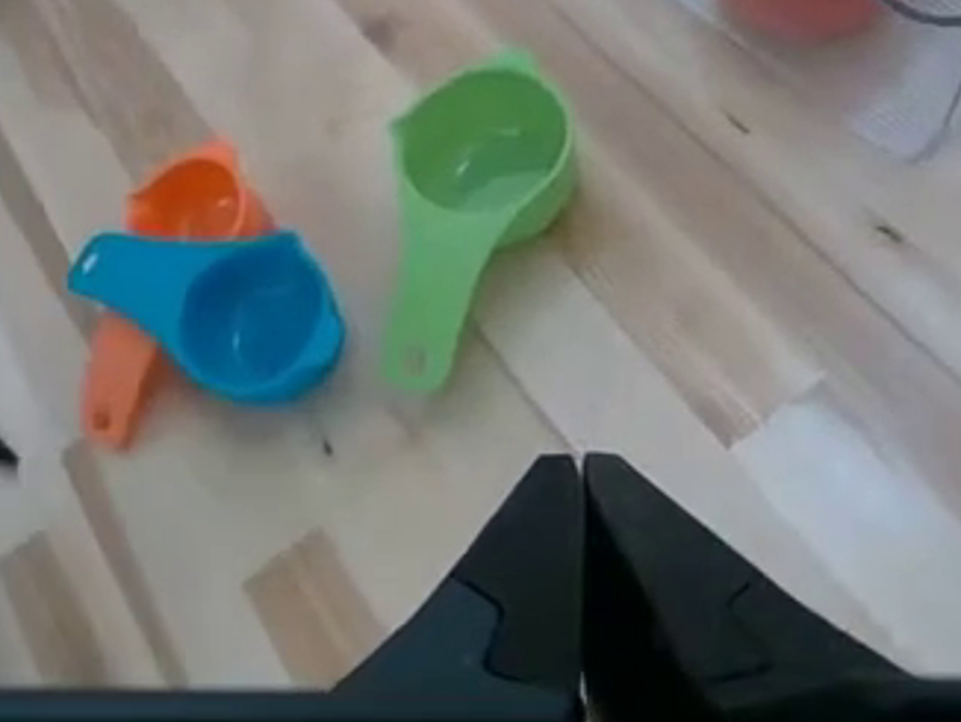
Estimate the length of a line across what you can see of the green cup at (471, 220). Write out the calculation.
Actual span ≈ 6.0 cm
Edges: (401, 218), (548, 224)
Apparent span = √((548 − 401)² + (224 − 218)²) = 147 px
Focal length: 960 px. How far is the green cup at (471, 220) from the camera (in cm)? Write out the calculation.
Distance = focal length × actual span / apparent span = 960 × 6.0 / 147 = 39.2 cm
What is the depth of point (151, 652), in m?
0.37
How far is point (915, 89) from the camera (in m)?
0.39
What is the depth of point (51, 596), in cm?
38.8
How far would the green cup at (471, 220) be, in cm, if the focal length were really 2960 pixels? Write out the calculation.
Distance = focal length × actual span / apparent span = 2960 × 6.0 / 147 = 120.8 cm
